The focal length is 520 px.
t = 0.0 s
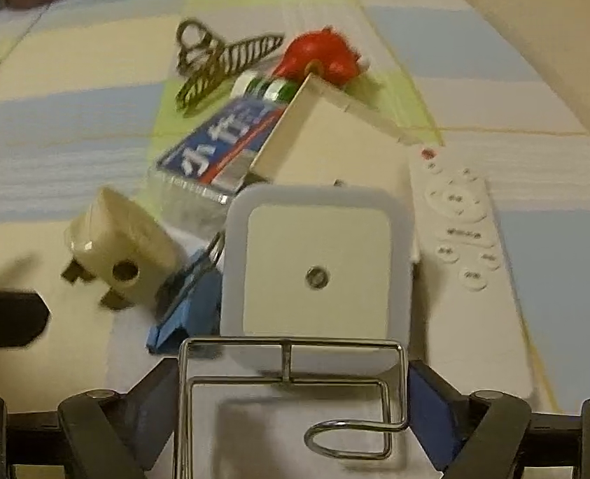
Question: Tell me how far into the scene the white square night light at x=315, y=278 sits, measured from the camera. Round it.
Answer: Approximately 18 cm.

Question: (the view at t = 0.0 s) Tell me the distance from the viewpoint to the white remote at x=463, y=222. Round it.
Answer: 23 cm from the camera.

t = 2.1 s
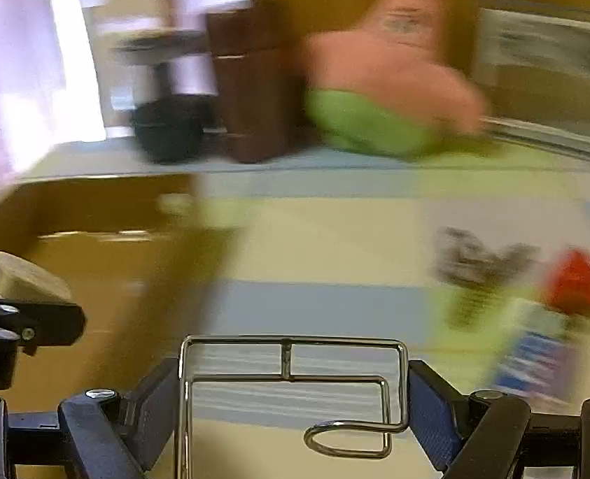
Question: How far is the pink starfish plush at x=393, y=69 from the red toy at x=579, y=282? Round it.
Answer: That's roughly 32 cm.

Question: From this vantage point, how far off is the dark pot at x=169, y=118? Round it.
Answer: Close to 65 cm.

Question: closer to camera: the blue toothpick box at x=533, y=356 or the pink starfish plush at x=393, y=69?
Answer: The blue toothpick box is closest.

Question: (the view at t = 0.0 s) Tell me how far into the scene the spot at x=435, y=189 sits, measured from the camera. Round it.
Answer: The depth is 24 cm.

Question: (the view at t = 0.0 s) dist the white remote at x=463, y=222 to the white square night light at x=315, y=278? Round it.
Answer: My estimate is 9 cm.

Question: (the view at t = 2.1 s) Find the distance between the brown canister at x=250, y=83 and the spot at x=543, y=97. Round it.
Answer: That's roughly 36 cm.

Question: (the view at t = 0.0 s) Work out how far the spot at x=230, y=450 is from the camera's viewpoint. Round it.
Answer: That's 17 cm.

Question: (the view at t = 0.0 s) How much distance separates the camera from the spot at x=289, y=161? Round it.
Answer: The spot at x=289, y=161 sits about 24 cm away.

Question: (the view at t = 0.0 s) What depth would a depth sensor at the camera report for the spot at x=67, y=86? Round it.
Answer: Estimated at 37 cm.

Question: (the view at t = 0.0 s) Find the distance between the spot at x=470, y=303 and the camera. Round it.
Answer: Its depth is about 19 cm.

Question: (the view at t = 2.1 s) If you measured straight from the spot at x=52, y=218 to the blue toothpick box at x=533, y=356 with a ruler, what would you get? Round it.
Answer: They're about 48 cm apart.

